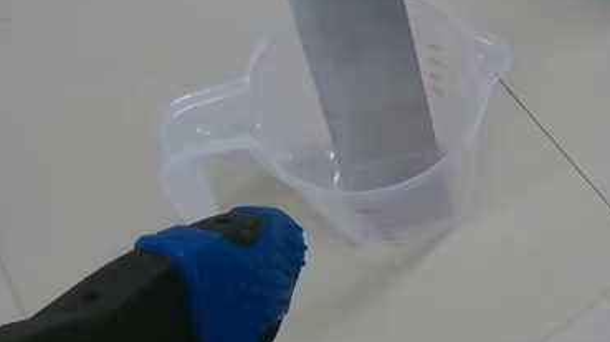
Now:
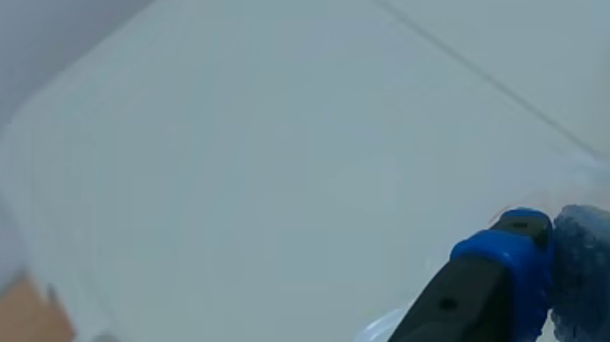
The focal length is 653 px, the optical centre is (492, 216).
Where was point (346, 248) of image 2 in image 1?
[187, 67]
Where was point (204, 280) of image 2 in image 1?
[28, 67]
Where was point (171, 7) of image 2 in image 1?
out of view
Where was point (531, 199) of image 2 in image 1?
hidden
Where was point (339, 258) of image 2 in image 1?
[178, 75]
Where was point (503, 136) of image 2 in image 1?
out of view
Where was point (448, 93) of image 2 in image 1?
out of view
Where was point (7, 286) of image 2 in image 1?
out of view
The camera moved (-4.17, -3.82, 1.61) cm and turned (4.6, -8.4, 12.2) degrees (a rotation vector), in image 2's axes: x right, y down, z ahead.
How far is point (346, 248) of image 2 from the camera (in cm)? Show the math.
Same point in image 1: (187, 67)
Lens distortion: small
Corrected for the turn = (187, 67) rotated by (-4.6, 8.4, -12.2) degrees = (282, 181)
Disparity in y = 181 - 248 = -67 px
Pixels from centre = 181 - 216 = -35 px
Depth = (focal length * move down - pixels from centre * move ahead) / disparity = (653 * (-3.82) - (-35) * 1.61) / (-67) = (-2494.46 - (-56.35)) / (-67) = -2438.11 / (-67) = 36.4 cm
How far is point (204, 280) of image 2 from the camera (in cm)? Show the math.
Same point in image 1: (28, 67)
Lens distortion: too large to triangulate
Estimated depth: about 36.6 cm
